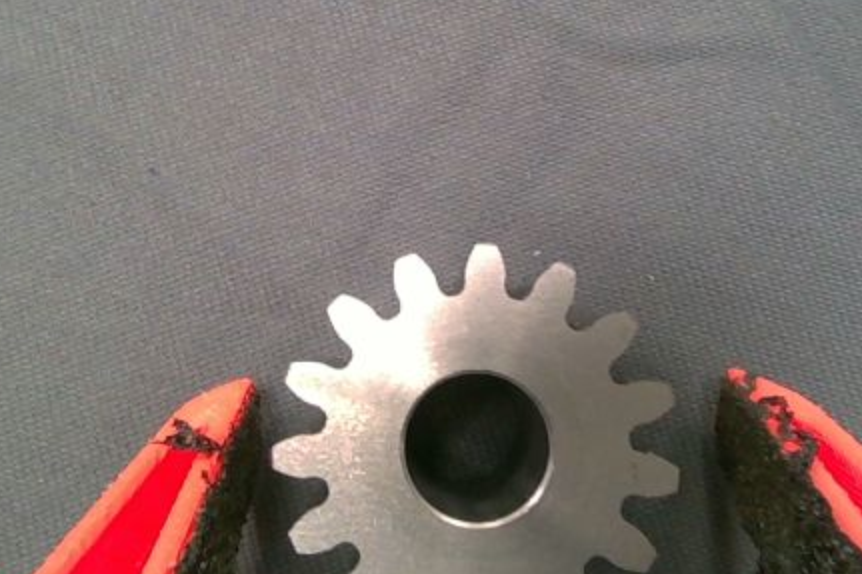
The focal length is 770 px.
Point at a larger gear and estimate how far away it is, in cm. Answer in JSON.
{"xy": [489, 565], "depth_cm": 7.8}
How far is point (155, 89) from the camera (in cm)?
11.2
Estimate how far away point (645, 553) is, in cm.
7.9
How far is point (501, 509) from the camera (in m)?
0.082
